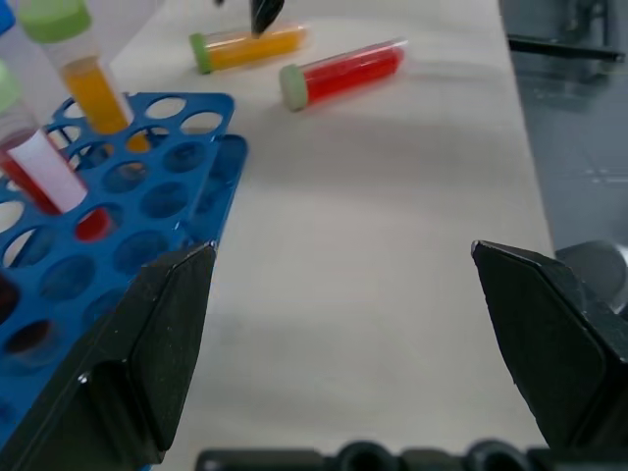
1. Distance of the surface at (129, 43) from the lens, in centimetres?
44 centimetres
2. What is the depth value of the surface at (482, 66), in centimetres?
35 centimetres
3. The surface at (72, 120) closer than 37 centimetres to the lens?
yes
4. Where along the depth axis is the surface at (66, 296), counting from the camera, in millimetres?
190 millimetres
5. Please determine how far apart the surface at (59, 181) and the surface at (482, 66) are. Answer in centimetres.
35 centimetres
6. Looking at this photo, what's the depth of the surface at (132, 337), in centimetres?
6 centimetres
